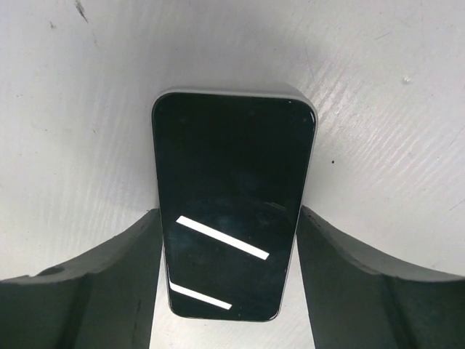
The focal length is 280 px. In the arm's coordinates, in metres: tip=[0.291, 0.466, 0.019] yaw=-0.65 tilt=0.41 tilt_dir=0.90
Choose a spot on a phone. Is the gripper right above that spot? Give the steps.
Phone: pixel (233, 150)
Spot straight below the gripper: (230, 211)
Error right in the image ~ 0.002 m
Error up in the image ~ 0.037 m
Image right, in the arm's axes = (cos(yaw), sin(yaw)) = (cos(-0.65), sin(-0.65)) = (0.796, -0.605)
Image up, in the arm's axes = (-sin(yaw), cos(yaw)) = (0.605, 0.796)
Move = error right * image right + error up * image up = 0.002 * (0.796, -0.605) + 0.037 * (0.605, 0.796) = (0.024, 0.028) m
Goal = tip + move = (0.291, 0.466) + (0.024, 0.028) = (0.315, 0.494) m
Distance to move = sqrt(0.024**2 + 0.028**2) = 0.037 m
Lined up (within 0.02 m)? 0.037 >= 0.02, so no
